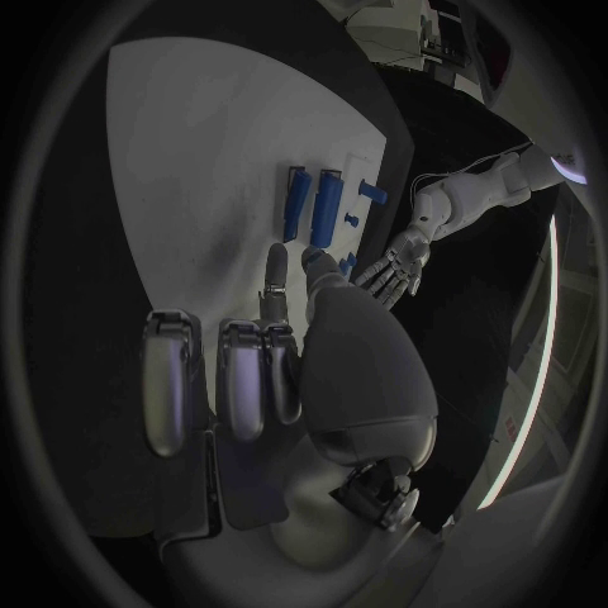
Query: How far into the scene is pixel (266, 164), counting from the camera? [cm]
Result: about 12 cm
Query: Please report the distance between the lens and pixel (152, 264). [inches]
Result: about 3 in
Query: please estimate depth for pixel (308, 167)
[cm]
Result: about 15 cm
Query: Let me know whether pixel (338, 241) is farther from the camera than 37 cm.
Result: no
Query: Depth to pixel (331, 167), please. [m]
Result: about 0.18 m
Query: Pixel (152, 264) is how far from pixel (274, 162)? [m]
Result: about 0.11 m
